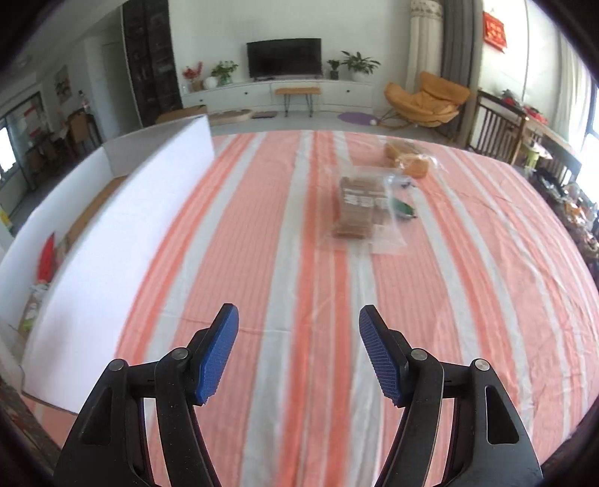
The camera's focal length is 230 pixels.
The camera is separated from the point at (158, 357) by 17 centimetres.
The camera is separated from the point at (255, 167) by 39 centimetres.
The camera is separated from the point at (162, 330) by 18 centimetres.
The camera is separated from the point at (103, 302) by 16 centimetres.
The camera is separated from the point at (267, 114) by 234 centimetres.
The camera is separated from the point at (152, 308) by 20 centimetres.
